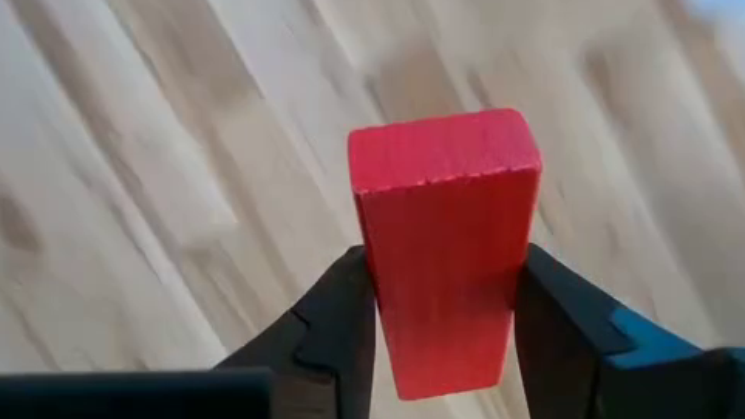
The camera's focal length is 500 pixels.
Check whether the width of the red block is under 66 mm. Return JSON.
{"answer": true}

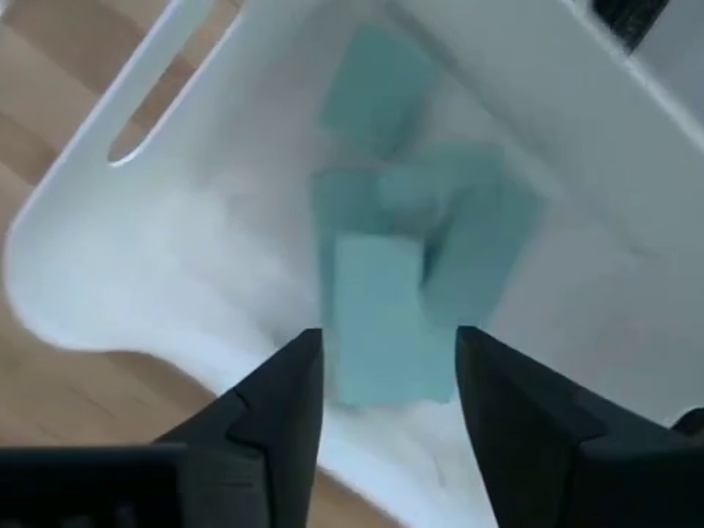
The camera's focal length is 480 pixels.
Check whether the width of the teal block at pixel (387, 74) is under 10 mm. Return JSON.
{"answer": false}

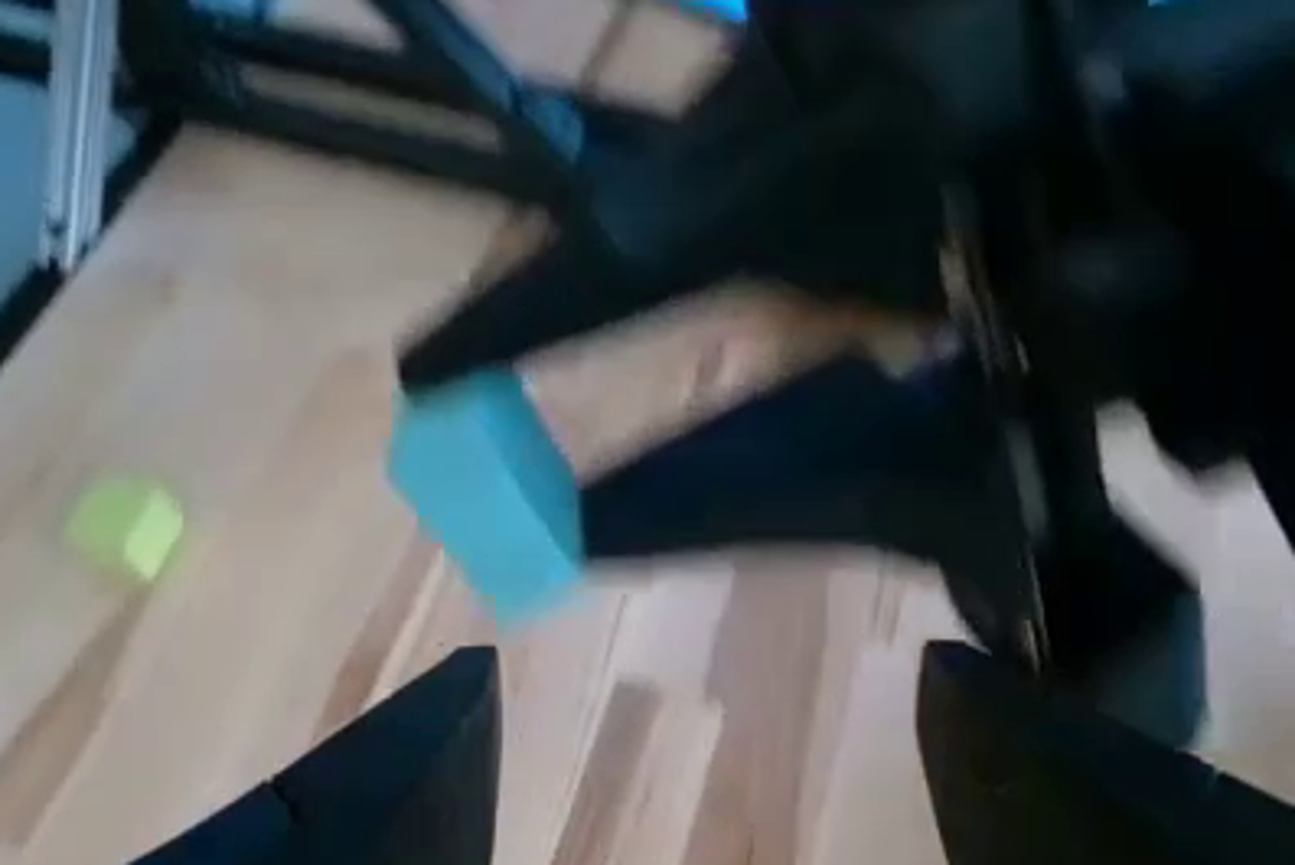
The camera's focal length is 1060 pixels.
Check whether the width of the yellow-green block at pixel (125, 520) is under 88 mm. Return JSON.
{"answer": true}

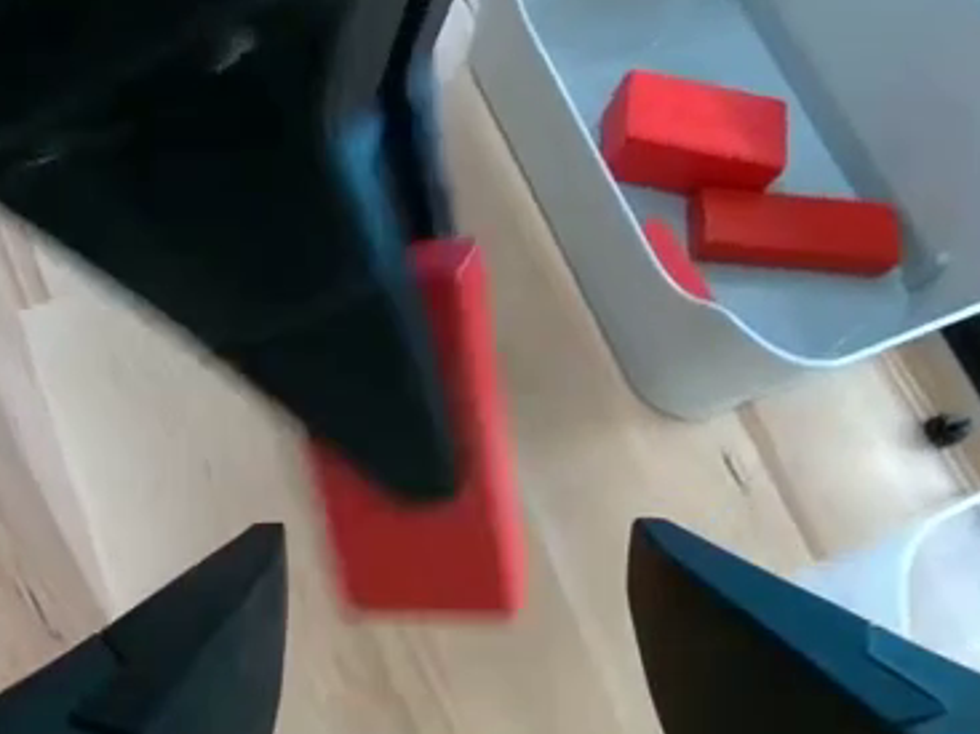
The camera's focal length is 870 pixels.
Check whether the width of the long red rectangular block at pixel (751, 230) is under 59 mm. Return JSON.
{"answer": true}

